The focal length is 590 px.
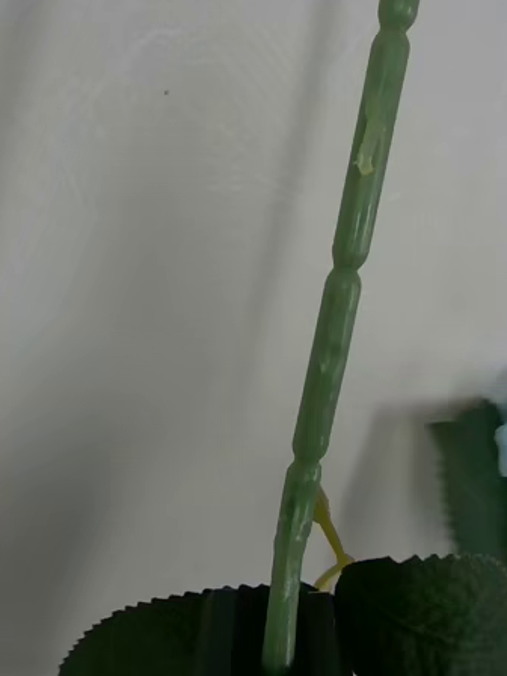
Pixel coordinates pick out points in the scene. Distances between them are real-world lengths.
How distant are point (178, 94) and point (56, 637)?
159 mm

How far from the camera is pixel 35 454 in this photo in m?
0.15

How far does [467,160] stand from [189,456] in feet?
0.42

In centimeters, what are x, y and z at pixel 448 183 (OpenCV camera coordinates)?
(6.2, -4.9, 18.4)

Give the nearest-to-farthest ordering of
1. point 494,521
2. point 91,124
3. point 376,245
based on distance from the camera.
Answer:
point 91,124 → point 376,245 → point 494,521

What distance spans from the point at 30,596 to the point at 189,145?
132 mm

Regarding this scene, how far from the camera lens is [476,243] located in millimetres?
202

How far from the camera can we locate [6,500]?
0.15 meters

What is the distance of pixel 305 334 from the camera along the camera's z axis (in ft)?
0.59

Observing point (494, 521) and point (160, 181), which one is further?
point (494, 521)

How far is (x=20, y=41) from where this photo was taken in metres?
0.12

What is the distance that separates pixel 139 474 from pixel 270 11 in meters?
0.13

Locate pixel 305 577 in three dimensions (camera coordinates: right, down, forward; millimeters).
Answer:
(20, 91, 229)

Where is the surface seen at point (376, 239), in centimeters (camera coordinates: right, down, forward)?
(3.8, -3.0, 17.8)

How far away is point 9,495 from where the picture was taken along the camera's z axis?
0.15 m

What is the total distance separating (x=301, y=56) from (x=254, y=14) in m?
0.02

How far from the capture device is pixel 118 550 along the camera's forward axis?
18.0cm

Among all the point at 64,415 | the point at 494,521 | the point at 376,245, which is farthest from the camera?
the point at 494,521

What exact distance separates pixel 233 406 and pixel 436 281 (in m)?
0.08

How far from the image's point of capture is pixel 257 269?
16.3cm

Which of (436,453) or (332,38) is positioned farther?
(436,453)

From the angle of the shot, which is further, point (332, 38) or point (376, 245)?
point (376, 245)

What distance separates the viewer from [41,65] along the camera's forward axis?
0.12 metres
